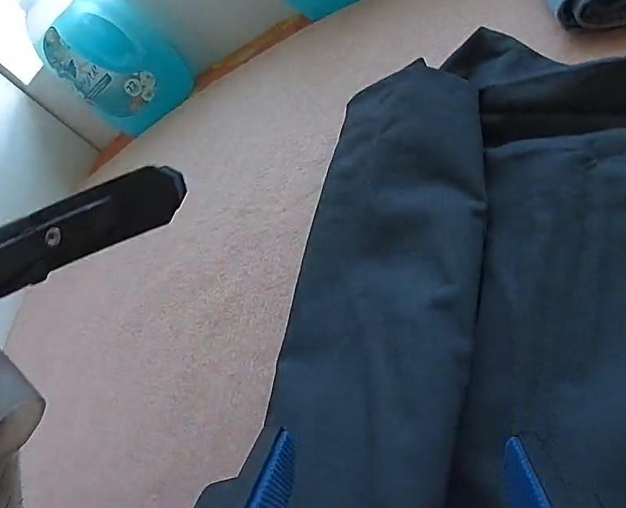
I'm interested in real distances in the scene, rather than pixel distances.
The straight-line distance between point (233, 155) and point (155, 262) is 4 inches.
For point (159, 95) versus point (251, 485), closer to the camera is point (251, 485).
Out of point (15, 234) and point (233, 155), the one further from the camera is point (233, 155).
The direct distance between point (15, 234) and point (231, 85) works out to 17 inches.
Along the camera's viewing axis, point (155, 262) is 16 inches out.
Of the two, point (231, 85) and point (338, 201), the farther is point (231, 85).
